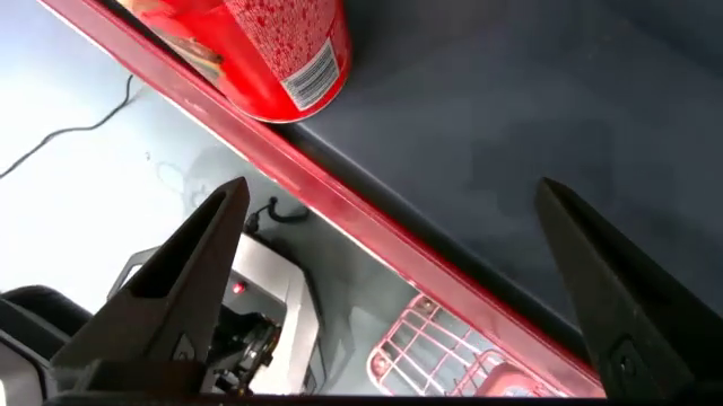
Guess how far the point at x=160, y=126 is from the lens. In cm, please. 113.5 centimeters.
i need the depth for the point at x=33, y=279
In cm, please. Somewhere near 117.1 centimeters.
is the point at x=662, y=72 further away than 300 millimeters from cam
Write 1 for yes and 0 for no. 0
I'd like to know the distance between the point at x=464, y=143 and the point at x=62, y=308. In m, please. 0.422 meters or so.
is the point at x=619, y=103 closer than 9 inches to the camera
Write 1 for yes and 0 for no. 1
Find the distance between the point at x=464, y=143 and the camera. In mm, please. 175 millimeters from the camera.
